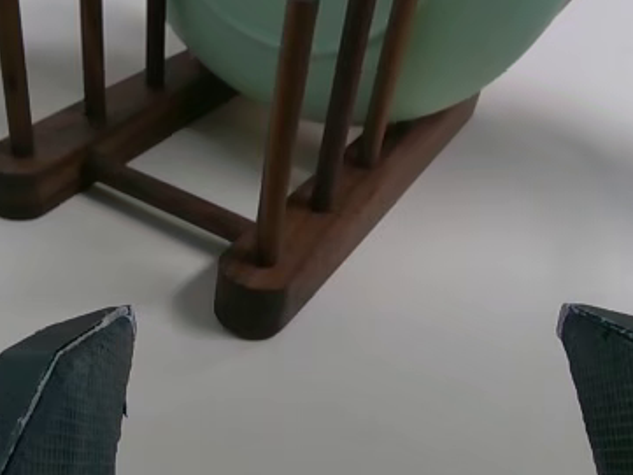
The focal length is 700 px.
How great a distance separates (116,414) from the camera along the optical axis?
0.092 metres

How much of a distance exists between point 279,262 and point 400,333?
0.045 meters

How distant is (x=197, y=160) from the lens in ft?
0.920

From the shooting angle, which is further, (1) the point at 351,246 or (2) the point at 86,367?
(1) the point at 351,246

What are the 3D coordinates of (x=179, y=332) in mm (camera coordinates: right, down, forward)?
(-40, 28, 200)

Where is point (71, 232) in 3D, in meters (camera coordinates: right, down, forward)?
(-0.082, -0.002, 0.229)

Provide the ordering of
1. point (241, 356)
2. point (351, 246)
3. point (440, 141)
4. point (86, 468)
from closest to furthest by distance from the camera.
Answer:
point (86, 468)
point (241, 356)
point (351, 246)
point (440, 141)

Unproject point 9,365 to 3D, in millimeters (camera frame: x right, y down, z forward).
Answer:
(-33, 14, 72)

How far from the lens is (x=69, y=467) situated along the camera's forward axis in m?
0.073

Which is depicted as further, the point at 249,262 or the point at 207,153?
the point at 207,153

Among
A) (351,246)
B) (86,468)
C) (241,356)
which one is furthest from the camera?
(351,246)

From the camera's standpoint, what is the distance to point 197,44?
283 mm

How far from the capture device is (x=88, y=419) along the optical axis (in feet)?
0.263

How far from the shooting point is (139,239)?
23.2cm

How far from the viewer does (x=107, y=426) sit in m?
0.088

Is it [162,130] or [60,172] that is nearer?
[60,172]

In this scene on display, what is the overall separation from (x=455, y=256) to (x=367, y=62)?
77mm

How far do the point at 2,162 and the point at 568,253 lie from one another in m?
0.208

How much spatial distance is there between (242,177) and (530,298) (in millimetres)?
117

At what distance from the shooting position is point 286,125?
0.588 feet

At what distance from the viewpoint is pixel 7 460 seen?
60 millimetres

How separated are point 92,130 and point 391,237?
117mm

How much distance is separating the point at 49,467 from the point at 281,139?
0.409 ft
